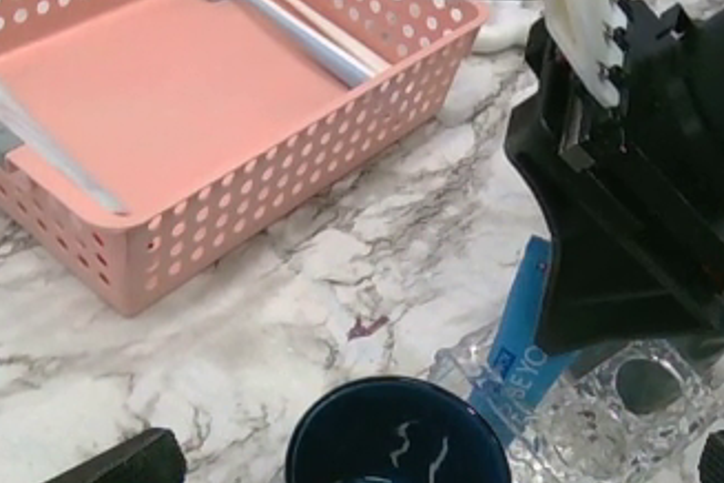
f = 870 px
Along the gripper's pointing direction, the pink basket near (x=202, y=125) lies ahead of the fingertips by 14.0 inches.
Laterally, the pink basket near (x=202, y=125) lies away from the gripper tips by 6.3 inches to the left.
